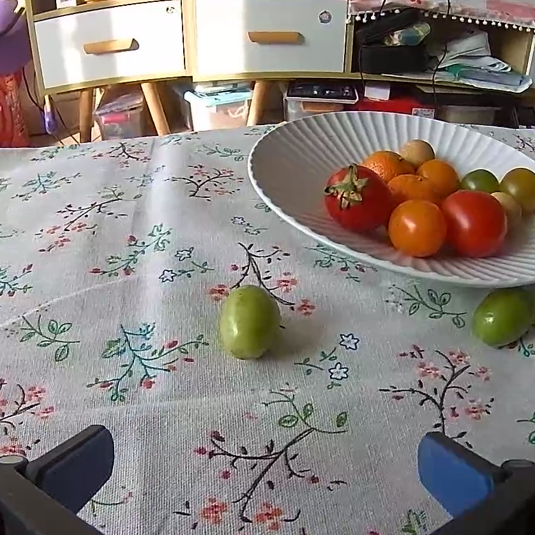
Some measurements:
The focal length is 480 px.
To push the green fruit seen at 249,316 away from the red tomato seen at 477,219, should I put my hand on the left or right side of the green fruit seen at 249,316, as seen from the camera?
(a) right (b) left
(a) right

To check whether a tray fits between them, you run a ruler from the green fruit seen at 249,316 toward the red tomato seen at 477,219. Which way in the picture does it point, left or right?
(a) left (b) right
(b) right

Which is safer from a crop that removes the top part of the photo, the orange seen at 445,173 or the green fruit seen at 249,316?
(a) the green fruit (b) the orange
(a) the green fruit

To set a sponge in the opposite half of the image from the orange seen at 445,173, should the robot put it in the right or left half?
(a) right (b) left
(b) left

